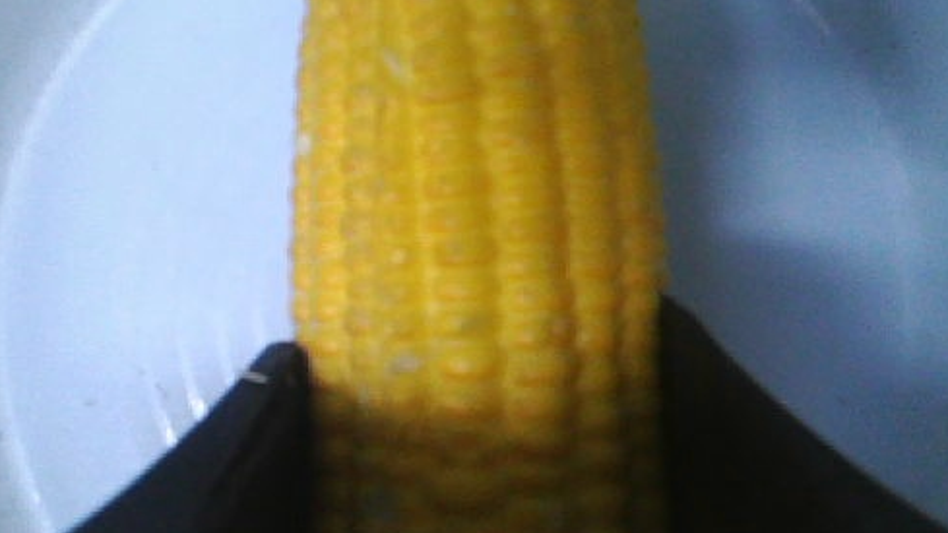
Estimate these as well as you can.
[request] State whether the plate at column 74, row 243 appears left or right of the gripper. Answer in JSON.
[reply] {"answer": "left"}
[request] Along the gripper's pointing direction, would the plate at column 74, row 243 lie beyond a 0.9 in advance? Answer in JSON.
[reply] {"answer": true}
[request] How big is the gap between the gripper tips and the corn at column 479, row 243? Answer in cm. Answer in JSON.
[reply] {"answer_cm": 2.5}
